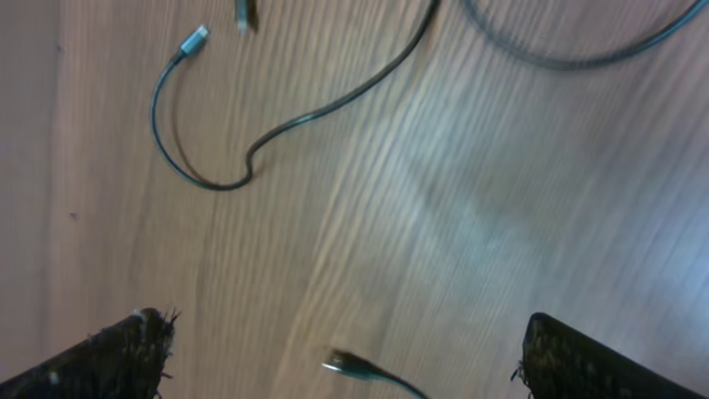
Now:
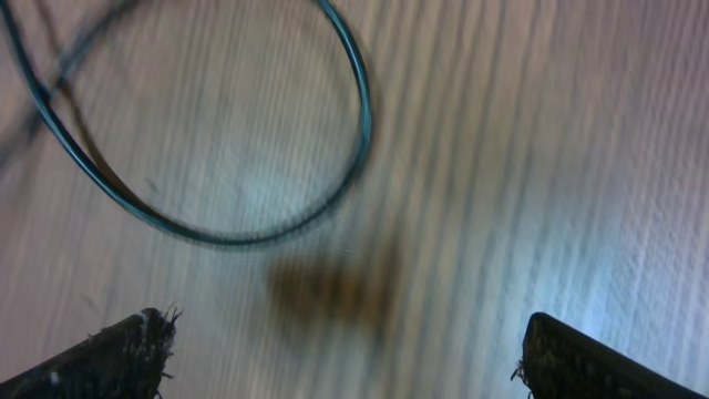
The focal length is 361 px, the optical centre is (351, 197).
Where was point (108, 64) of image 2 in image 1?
out of view
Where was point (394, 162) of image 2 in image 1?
out of view
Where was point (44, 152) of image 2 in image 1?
out of view
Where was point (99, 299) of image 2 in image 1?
[452, 99]
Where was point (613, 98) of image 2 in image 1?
out of view
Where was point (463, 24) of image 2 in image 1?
out of view
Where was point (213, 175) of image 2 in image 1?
[556, 14]
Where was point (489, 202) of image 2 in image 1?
out of view
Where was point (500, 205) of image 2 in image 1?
out of view
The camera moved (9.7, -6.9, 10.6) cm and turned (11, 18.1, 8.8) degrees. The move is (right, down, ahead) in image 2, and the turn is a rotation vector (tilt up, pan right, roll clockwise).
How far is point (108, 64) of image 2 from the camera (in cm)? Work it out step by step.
In image 1: out of view, so can't triangulate
Estimated depth ≈ 16.5 cm
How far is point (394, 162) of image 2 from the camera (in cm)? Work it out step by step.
In image 1: out of view, so can't triangulate
Estimated depth ≈ 15.6 cm
